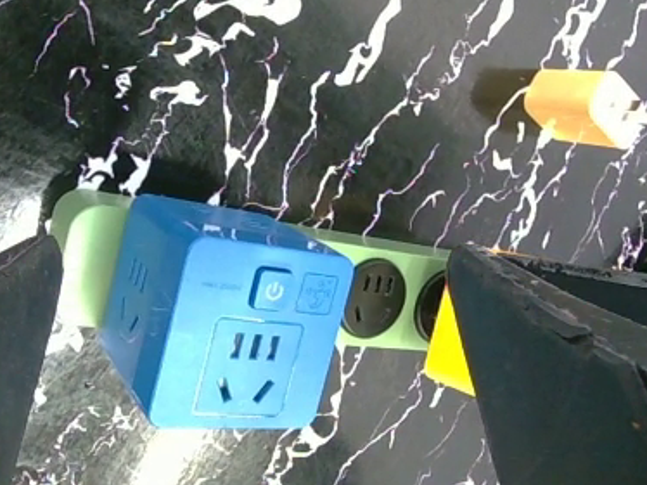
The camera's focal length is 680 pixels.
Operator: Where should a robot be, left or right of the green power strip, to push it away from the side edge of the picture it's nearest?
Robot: left
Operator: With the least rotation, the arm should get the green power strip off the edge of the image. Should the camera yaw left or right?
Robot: right
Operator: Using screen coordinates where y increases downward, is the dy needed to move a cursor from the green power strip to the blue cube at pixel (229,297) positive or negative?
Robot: positive
